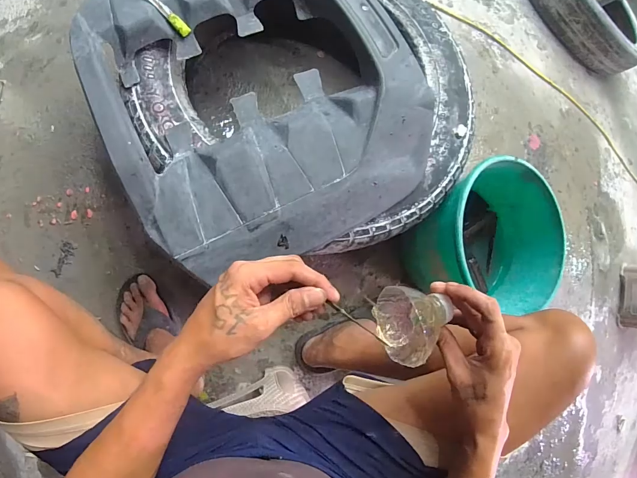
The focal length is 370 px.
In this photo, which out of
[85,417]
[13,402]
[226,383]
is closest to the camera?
[13,402]

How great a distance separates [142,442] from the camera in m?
0.26

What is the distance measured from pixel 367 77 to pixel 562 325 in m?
0.41

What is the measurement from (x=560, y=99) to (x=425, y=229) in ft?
2.88

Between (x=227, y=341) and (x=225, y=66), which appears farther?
(x=225, y=66)

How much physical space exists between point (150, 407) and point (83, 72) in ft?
1.38

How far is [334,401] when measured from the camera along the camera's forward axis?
1.482ft

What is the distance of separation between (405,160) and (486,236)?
1.158 feet

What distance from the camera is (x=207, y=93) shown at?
0.70m

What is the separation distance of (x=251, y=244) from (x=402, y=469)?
33.3 centimetres

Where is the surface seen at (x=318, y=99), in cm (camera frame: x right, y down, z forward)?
(0.5, -19.7, 49.7)

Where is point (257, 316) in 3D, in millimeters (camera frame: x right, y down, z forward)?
(-49, 63, 293)

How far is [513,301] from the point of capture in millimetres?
643

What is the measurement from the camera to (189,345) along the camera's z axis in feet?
0.92

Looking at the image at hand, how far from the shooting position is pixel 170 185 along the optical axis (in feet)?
1.38

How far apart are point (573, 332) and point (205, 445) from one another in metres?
0.45

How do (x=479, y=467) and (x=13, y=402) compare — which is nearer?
(x=13, y=402)

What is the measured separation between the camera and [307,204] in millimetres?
467

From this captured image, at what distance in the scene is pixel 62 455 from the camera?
0.27m

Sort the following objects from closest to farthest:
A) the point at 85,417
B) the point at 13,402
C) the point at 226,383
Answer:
the point at 13,402
the point at 85,417
the point at 226,383

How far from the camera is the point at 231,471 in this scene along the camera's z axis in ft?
1.00

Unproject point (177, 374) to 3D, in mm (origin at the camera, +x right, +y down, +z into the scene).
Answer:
(-117, 113, 277)

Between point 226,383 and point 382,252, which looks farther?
point 382,252
